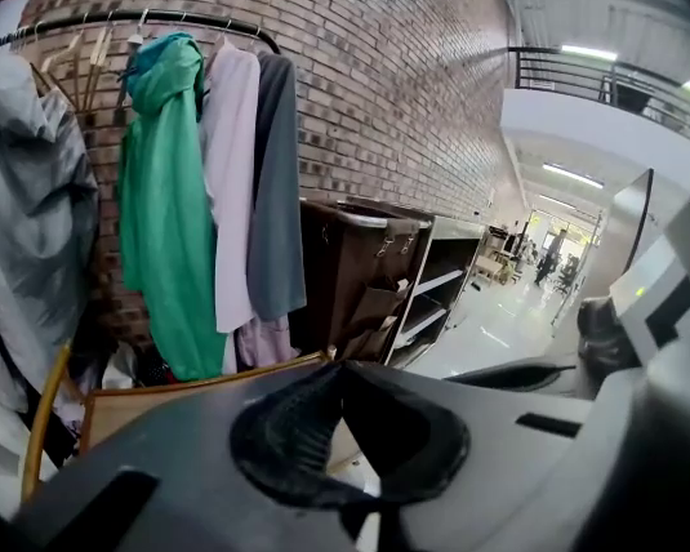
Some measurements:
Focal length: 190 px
ok so the surface at [226, 176] and the spot seen at [428, 285], which one is further away from the camera in this shot
Answer:
The spot seen at [428, 285]
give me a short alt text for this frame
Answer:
Wrist-camera view of clothes on a rail by a brick wall
the depth at the surface at [210, 150]?
Answer:
About 9.8 in
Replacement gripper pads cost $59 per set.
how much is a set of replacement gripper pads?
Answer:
$59 per set
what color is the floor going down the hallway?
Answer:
The floor is white and shiny.
distance from camera to the spot seen at [172, 201]?
Answer:
About 9.2 in
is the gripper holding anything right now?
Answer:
No, the gripper looks empty.
